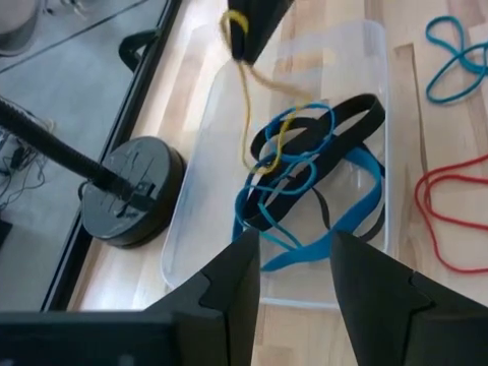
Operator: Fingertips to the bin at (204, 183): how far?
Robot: Roughly 24.6 centimetres.
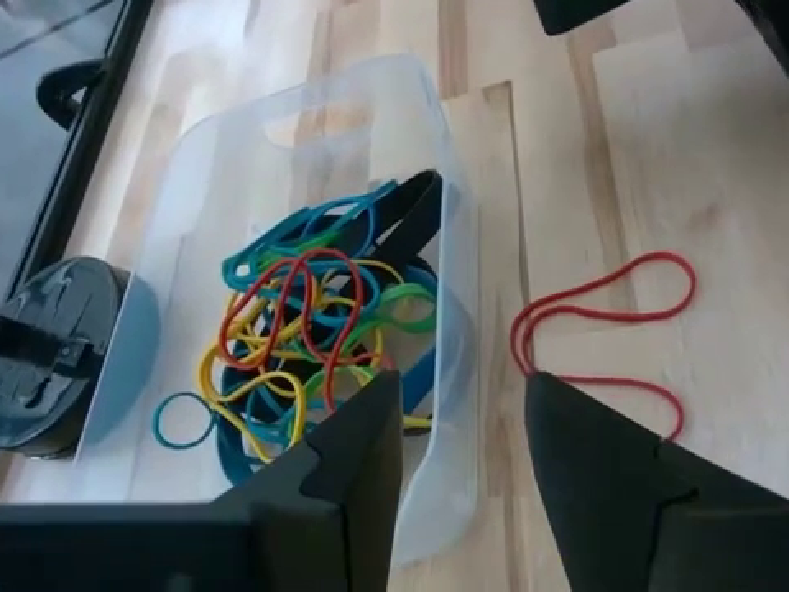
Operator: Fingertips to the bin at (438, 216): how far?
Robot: Roughly 14.4 centimetres.
